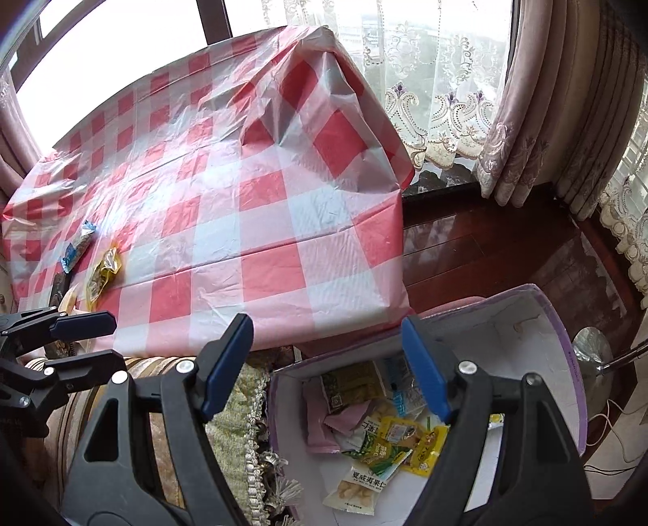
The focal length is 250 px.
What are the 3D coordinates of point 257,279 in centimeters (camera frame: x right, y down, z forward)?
(-6.2, 2.4, 21.6)

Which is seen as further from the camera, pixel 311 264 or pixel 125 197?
pixel 125 197

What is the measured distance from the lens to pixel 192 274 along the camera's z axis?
0.226 metres

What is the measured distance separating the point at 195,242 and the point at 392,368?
27.0 cm

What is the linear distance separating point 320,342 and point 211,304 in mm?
104

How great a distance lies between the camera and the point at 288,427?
0.193 metres

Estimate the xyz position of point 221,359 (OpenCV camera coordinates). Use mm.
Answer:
(-39, 39, 80)

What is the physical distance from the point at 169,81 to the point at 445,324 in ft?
2.330

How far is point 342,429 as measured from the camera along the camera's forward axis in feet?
0.759

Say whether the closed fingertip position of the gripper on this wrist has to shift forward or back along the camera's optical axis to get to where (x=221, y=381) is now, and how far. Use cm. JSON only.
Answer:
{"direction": "back", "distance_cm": 5.5}

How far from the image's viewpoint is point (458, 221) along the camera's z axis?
1.008 meters

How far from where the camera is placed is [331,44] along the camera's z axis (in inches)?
8.85

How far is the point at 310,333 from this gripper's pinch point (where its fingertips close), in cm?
6.8

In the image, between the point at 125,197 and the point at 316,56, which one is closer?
the point at 316,56

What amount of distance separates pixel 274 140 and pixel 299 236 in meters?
0.169

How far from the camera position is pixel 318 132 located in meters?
0.257

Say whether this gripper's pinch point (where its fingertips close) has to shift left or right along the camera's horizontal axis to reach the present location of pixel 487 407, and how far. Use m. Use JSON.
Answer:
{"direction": "right", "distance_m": 0.046}

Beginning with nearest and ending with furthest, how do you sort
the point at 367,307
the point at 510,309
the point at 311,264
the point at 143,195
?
the point at 367,307
the point at 311,264
the point at 510,309
the point at 143,195

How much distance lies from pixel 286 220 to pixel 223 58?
47.2 centimetres

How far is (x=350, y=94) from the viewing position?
9.23 inches

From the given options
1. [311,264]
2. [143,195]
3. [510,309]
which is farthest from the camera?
[143,195]

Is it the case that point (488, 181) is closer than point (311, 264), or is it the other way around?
point (311, 264)

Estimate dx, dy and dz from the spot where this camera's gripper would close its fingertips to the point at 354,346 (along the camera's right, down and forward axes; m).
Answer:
(0.022, 0.045, 0.075)

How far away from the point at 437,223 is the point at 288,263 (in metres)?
0.955

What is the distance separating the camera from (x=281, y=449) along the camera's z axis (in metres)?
0.165

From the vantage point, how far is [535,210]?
1.010m

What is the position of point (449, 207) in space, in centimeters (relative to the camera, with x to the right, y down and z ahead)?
(56.7, -20.8, 105.6)
